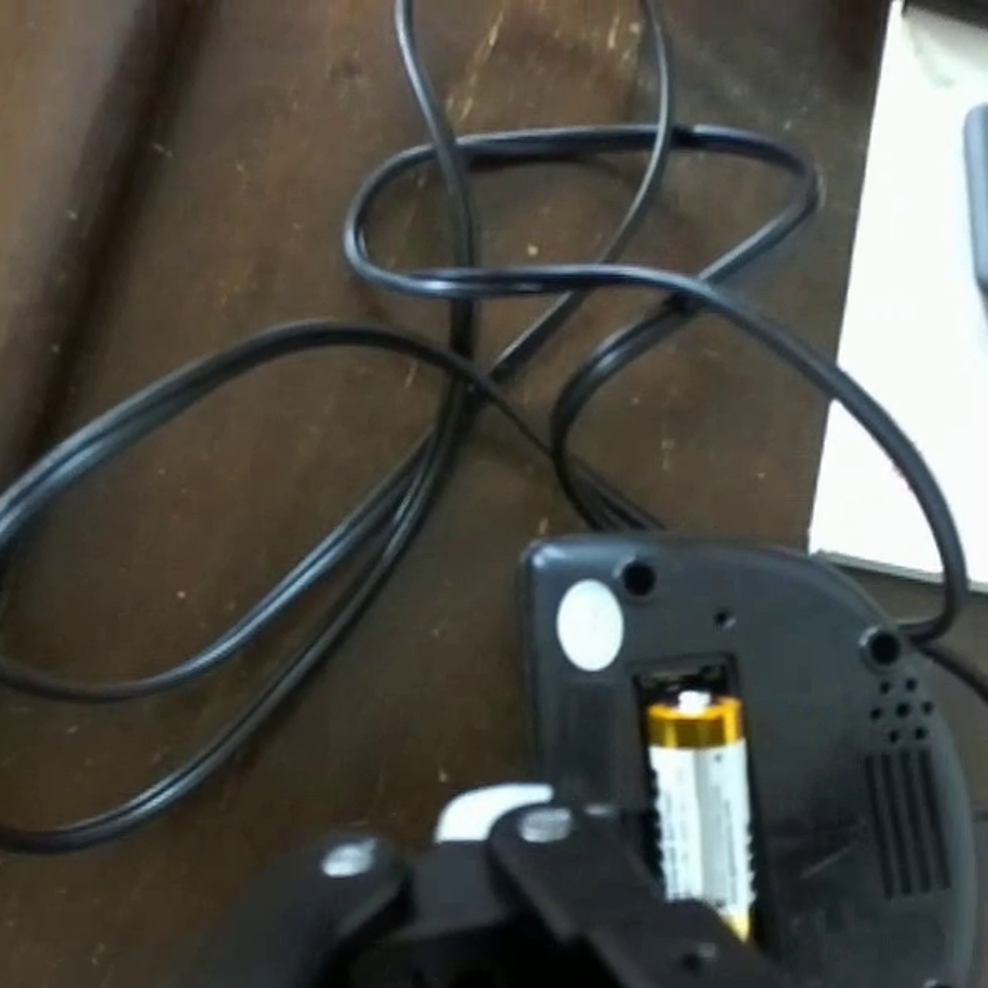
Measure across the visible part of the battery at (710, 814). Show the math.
True size ~ 1.4 cm
Endpoints: (656, 820), (749, 811)
Size in pixels = sqrt((749 - 656)**2 + (820 - 811)**2) = 93 px
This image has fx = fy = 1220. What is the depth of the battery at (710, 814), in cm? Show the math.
Depth = focal length * true size / size in pixels = 1220 * 1.4 / 93 = 18.4 cm
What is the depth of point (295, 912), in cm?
10.6
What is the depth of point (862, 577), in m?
0.229
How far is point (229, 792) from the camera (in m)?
0.213
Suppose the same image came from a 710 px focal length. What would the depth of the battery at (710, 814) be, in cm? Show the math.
Depth = focal length * true size / size in pixels = 710 * 1.4 / 93 = 10.7 cm
